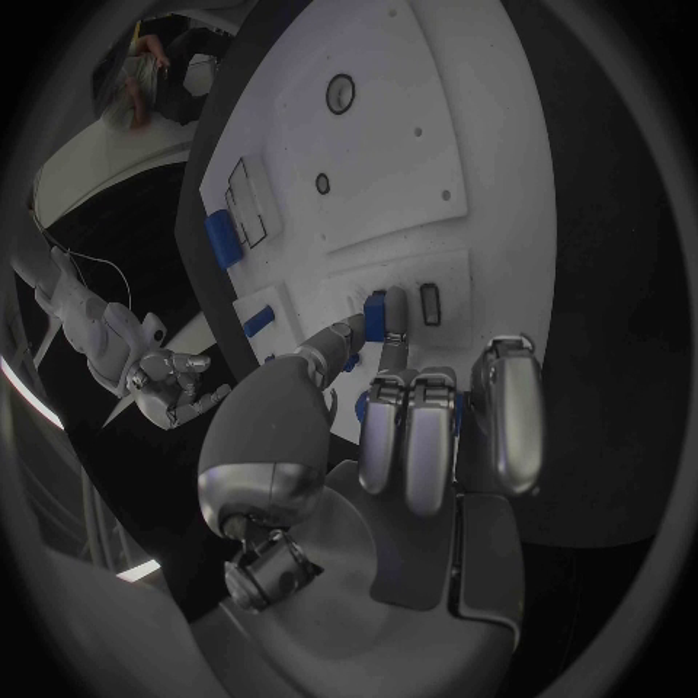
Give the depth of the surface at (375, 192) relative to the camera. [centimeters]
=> about 10.1 centimeters
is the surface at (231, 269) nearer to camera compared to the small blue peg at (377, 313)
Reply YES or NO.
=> NO
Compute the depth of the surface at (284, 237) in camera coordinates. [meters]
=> about 0.173 meters
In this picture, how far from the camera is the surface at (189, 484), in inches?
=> about 33.4 inches
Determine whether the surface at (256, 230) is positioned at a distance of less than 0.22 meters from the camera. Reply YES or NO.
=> YES
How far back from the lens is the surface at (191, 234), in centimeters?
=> about 33.7 centimeters
